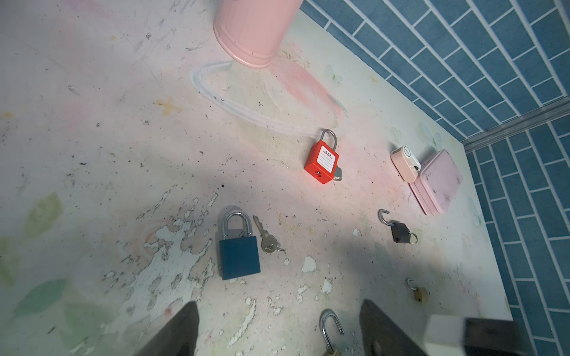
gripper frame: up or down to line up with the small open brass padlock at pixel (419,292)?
It's down in the gripper's frame.

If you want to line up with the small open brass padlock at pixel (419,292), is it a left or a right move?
Right, judging by the image.

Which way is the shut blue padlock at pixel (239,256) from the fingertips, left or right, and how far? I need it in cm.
Something like 3.5 cm left.

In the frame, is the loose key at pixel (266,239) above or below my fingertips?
The loose key at pixel (266,239) appears above the fingertips in the frame.

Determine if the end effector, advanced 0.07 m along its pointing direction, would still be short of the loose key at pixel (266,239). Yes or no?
yes

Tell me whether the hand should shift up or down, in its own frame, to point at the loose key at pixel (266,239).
Go down.

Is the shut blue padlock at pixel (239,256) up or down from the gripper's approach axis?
It's down in the gripper's frame.

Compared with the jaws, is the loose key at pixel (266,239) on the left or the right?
Pretty sure it's left.

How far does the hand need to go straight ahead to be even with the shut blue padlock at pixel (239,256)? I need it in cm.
8.8 cm in the pointing direction.

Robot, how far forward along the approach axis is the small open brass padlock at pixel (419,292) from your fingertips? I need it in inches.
6.2 in more.

